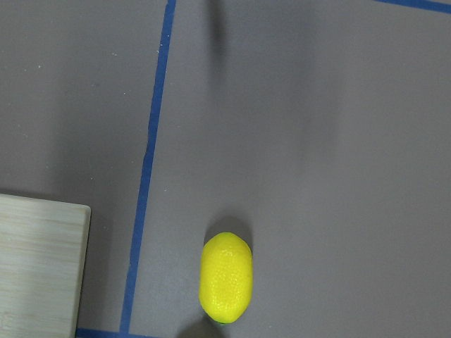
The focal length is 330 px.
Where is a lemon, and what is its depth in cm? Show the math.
Position in the image: (226, 260)
Opposite edges: (223, 323), (228, 233)
Apparent span = √((228 − 223)² + (323 − 233)²) = 90 px
True span ≈ 8.3 cm
Depth = focal length × true span ÷ apparent span = 330 × 8.3 ÷ 90 = 30.4 cm
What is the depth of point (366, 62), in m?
0.348
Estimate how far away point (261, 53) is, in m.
0.344
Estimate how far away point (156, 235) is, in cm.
34.1
